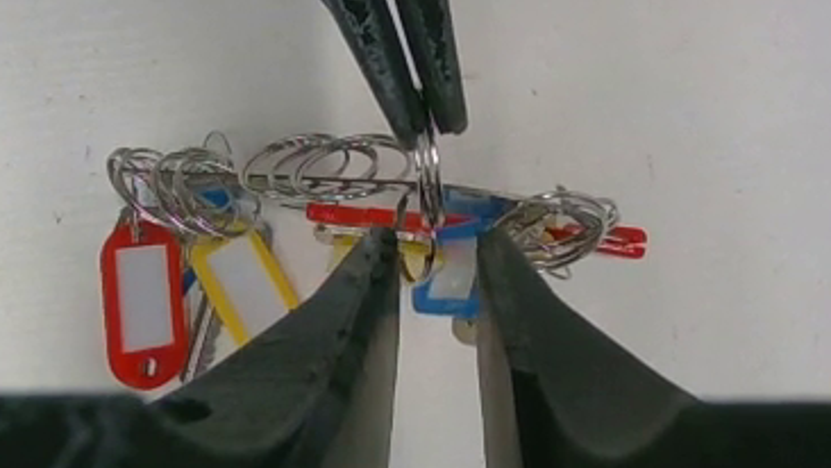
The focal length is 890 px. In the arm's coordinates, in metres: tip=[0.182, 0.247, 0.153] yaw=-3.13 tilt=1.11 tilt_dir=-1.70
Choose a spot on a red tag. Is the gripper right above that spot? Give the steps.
Red tag: at (141, 251)
Going straight down, the gripper lands at: (322, 285)
Gap right in the image ≈ -0.055 m
Gap up in the image ≈ 0.009 m
Image right, in the arm's axes = (cos(yaw), sin(yaw)) = (cos(-3.13), sin(-3.13)) = (-1.000, -0.012)
Image up, in the arm's axes = (-sin(yaw), cos(yaw)) = (0.012, -1.000)
Move = gap right × image right + gap up × image up = -0.055 × (-1.000, -0.012) + 0.009 × (0.012, -1.000) = (0.055, -0.008) m
New position = tip + move = (0.182, 0.247) + (0.055, -0.008) = (0.237, 0.239) m
Length of the move = √(0.055² + (-0.008)²) = 0.056 m
Lined up (within 0.02 m)? 0.056 ≥ 0.02, so no
